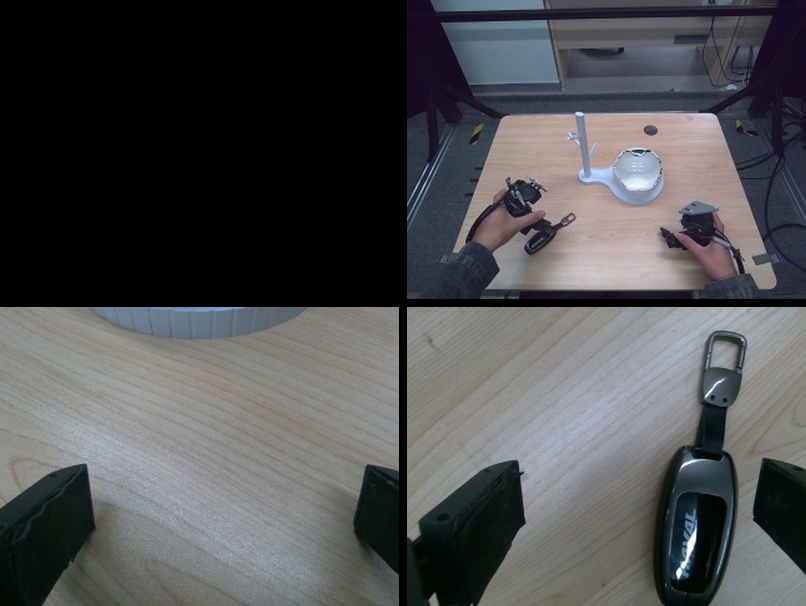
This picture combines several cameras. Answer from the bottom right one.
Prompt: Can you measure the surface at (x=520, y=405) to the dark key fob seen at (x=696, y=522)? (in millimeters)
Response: 120 millimeters

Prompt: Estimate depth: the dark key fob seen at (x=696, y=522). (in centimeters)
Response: 13.7 centimeters

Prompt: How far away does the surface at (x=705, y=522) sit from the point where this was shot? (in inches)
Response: 5.4 inches

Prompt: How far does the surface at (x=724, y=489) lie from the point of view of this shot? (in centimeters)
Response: 13.6 centimeters

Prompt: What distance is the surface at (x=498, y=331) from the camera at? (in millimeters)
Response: 162 millimeters

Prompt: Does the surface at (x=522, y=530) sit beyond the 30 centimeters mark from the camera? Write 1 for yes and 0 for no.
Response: 0

